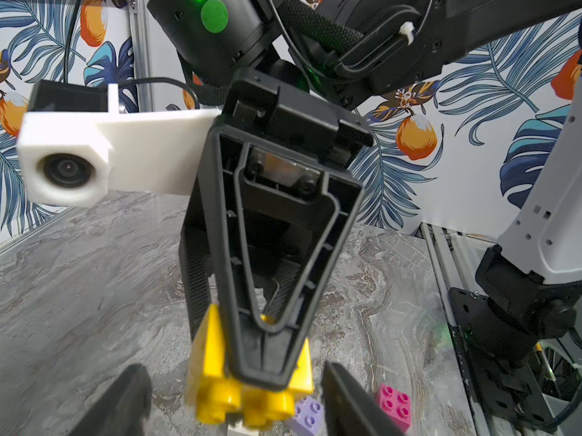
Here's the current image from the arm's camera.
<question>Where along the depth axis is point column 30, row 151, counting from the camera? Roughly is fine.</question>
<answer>10 centimetres.</answer>
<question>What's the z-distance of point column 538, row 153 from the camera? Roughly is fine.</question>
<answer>65 centimetres.</answer>
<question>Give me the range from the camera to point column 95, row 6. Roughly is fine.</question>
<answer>56 centimetres.</answer>
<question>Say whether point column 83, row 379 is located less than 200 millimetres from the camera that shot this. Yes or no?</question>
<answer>No.</answer>
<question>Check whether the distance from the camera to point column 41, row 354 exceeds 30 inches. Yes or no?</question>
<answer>No.</answer>
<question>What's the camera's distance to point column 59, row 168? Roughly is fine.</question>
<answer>12 centimetres.</answer>
